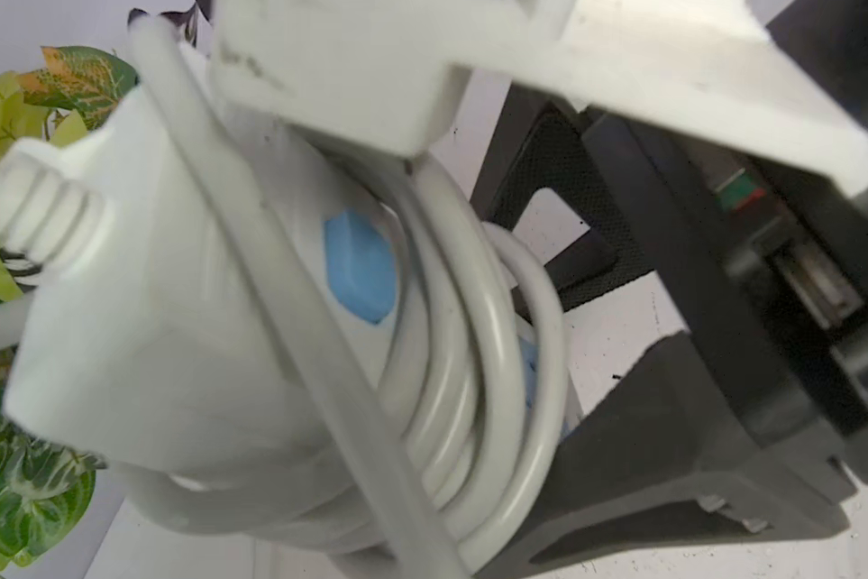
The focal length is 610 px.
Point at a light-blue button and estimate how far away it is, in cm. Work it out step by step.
Location: (355, 247)
Endpoints: (347, 210), (373, 324)
Span in pixels = √((373 − 347)² + (324 − 210)²) = 117 px
Real span ≈ 2.1 cm
Distance from the camera = focal length × real span / span in pixels = 610 × 2.1 / 117 = 10.9 cm
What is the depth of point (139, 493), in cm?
9.6
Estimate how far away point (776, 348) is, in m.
0.086
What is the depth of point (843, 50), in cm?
9.9
